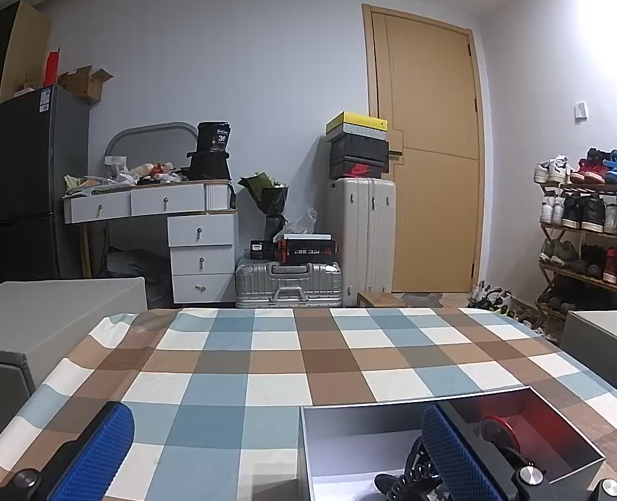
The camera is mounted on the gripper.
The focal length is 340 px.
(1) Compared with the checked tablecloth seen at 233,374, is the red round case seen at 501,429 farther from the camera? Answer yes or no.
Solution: No.
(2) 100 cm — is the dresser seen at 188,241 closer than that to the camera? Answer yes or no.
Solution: No.
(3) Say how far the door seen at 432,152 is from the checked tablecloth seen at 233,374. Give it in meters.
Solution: Estimated: 2.261 m.
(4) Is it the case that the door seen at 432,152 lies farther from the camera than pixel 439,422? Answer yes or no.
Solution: Yes.
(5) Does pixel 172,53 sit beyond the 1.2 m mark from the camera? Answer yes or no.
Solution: Yes.
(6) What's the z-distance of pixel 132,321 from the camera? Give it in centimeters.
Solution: Approximately 45.7 cm.
